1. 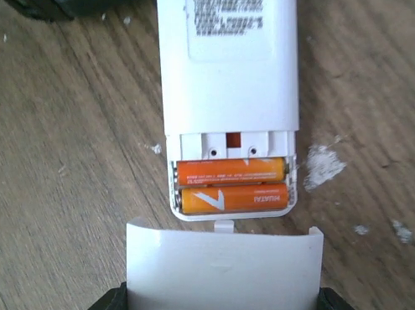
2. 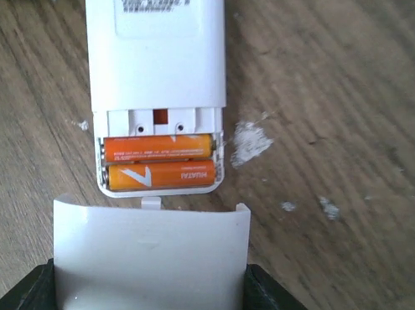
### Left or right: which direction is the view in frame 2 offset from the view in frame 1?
Right.

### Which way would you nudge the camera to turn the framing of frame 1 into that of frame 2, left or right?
Right.

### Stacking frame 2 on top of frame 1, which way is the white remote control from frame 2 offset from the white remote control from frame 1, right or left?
Left.

